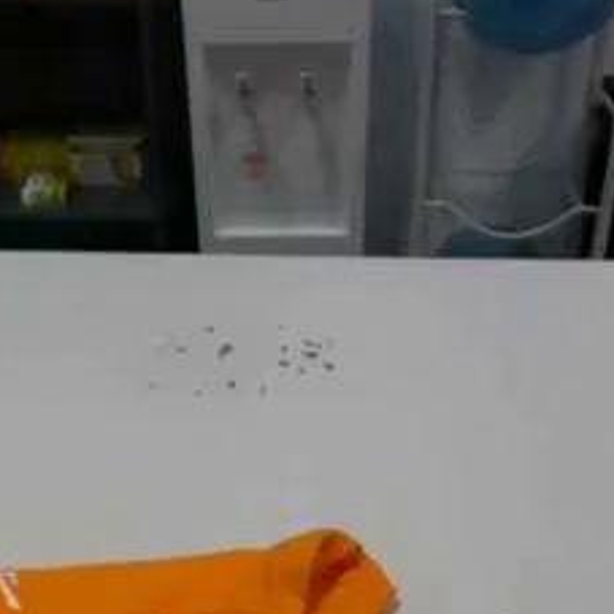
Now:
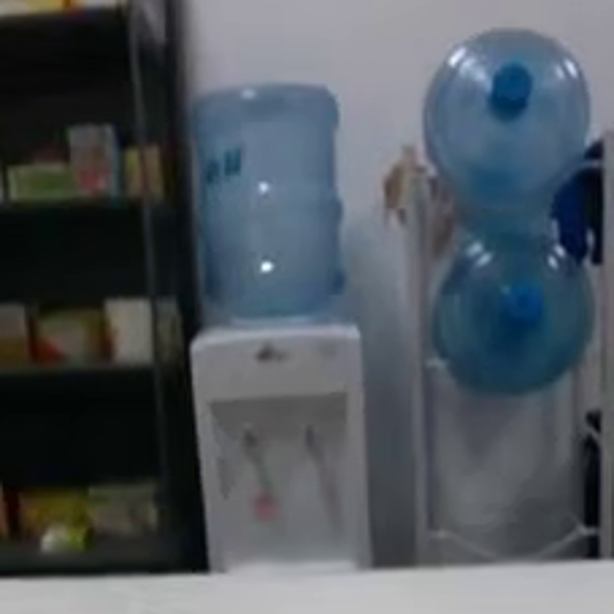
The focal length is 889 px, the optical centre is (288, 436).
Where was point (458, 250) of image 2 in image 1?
out of view
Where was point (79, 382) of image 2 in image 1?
[53, 11]
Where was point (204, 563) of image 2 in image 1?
[192, 225]
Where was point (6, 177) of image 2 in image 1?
out of view
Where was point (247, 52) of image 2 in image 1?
out of view
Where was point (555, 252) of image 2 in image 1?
out of view
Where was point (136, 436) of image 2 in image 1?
[118, 79]
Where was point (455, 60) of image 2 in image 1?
out of view
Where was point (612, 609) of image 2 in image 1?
out of view
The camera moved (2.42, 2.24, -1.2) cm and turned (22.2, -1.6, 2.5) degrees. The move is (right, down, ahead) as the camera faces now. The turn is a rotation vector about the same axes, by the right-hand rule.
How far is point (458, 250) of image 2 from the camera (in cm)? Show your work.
Match in image 1: out of view, so can't triangulate
Estimated depth ≈ 154.0 cm
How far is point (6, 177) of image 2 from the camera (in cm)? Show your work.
Match in image 1: out of view, so can't triangulate
Estimated depth ≈ 177.5 cm
